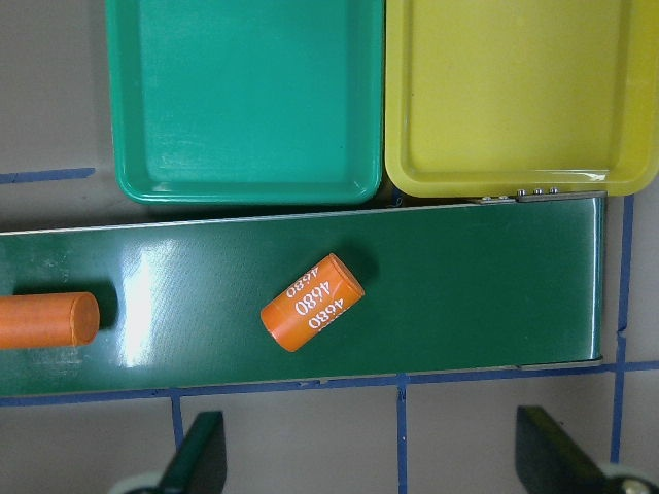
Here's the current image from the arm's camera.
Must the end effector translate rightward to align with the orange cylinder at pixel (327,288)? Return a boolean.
false
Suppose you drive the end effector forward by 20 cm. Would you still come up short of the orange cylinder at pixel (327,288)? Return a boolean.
true
